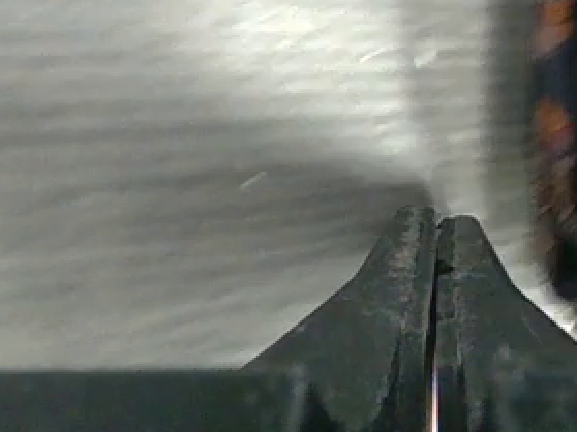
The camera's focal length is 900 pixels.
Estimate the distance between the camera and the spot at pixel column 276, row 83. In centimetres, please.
13.1 centimetres.
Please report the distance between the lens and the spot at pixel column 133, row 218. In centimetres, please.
13.0 centimetres.
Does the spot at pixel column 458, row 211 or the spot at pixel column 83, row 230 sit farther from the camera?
The spot at pixel column 458, row 211.
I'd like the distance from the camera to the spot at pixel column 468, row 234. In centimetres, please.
12.8 centimetres.
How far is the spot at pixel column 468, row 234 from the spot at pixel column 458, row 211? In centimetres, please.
2.7 centimetres.
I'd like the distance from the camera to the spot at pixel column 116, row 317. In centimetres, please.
13.5 centimetres.
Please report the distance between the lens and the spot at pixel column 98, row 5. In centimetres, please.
11.6 centimetres.
